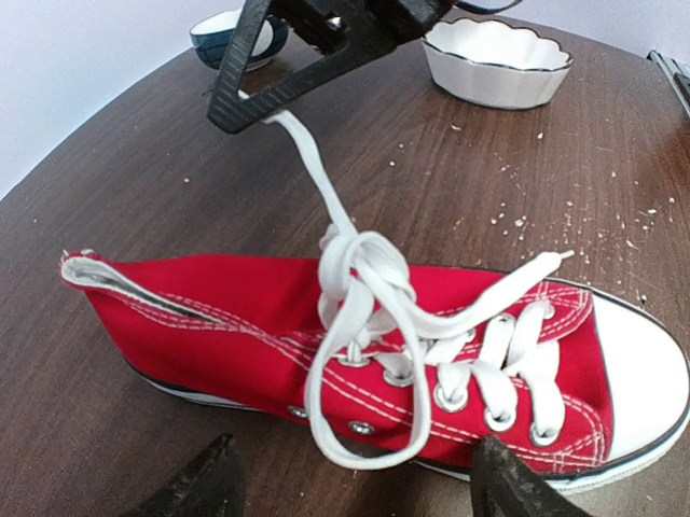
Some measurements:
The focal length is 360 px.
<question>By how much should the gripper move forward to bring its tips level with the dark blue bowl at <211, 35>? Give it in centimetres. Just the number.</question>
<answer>30.4</answer>
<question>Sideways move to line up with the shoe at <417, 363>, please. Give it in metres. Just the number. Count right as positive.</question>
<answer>0.016</answer>
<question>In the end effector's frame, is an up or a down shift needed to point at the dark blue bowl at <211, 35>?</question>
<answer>up</answer>
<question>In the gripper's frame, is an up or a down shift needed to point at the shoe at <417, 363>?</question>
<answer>up</answer>
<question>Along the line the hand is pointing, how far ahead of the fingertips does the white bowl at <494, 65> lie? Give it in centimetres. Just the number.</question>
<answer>20.7</answer>
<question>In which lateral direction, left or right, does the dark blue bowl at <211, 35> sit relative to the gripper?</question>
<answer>left</answer>
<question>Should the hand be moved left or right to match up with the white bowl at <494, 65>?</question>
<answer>right</answer>
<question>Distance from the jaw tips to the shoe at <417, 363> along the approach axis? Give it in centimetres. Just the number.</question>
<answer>1.4</answer>
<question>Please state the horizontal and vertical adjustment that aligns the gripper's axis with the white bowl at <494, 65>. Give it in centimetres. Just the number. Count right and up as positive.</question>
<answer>10.1, 13.2</answer>
